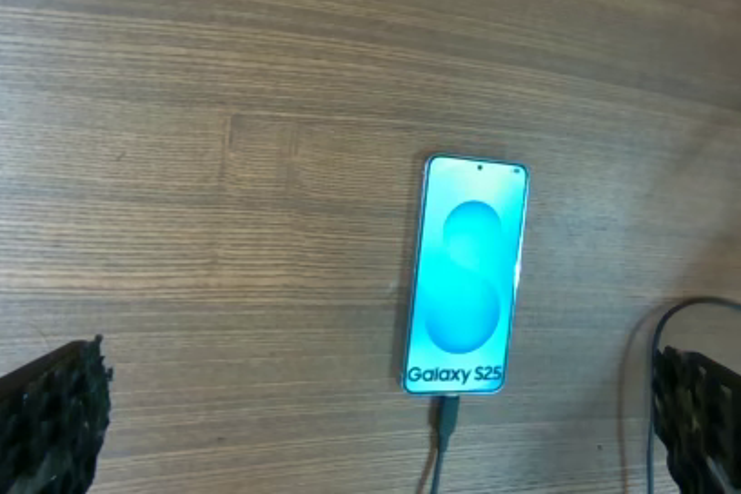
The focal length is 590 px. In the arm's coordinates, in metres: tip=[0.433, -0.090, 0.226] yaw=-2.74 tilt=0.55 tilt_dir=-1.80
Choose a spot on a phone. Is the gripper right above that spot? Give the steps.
Phone: at (474, 186)
Spot straight below the gripper: (240, 221)
Offset right in the image ~ 0.140 m
Offset up in the image ~ 0.019 m
Image right, in the arm's axes = (cos(yaw), sin(yaw)) = (cos(-2.74), sin(-2.74)) = (-0.920, -0.391)
Image up, in the arm's axes = (-sin(yaw), cos(yaw)) = (0.391, -0.920)
Move = offset right * image right + offset up * image up = 0.140 * (-0.920, -0.391) + 0.019 * (0.391, -0.920) = (-0.121, -0.072) m
New position = tip + move = (0.433, -0.090) + (-0.121, -0.072) = (0.312, -0.162) m
Length of the move = sqrt((-0.121)**2 + (-0.072)**2) = 0.141 m
Lined up (within 0.02 m)? 0.141 >= 0.02, so no
